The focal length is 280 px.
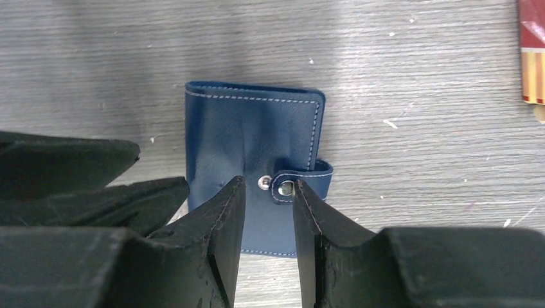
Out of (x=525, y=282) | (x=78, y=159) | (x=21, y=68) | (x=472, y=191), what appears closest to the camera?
(x=525, y=282)

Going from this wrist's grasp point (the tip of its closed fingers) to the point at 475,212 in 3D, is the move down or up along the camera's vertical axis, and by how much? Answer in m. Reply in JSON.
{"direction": "down", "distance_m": 0.024}

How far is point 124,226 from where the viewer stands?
114 millimetres

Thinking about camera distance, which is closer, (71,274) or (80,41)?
(71,274)

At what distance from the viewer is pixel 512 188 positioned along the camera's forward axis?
0.188 metres

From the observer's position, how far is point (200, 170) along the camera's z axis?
6.16 inches

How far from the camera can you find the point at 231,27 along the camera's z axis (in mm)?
145

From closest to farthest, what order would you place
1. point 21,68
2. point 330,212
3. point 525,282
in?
point 525,282 → point 330,212 → point 21,68

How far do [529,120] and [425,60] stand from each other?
0.081m

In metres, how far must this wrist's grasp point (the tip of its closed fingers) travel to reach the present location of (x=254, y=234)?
0.040

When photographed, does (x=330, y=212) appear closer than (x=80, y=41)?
Yes

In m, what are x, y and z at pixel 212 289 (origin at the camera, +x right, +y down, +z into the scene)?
(-0.016, 0.035, 0.072)

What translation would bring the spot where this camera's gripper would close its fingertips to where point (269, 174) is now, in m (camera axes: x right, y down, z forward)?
(0.001, -0.006, 0.007)

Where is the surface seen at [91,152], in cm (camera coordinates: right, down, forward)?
(-8.9, -0.1, 13.5)

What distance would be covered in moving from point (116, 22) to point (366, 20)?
0.130m

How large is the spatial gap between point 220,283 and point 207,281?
15mm

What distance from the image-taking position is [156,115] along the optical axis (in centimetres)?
16.2

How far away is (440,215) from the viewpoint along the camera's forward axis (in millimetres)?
195

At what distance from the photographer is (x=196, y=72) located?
0.153m

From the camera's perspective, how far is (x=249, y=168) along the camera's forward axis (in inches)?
6.11

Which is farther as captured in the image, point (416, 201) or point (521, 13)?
point (416, 201)

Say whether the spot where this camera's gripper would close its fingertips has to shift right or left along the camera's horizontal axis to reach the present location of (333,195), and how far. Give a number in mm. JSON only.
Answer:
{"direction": "right", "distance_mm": 43}

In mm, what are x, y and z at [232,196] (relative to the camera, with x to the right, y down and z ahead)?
(-17, 17, 115)

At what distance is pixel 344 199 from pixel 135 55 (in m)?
0.154

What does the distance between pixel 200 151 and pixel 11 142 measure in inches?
3.01

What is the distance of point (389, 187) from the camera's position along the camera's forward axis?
185 millimetres

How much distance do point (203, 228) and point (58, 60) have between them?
138 mm
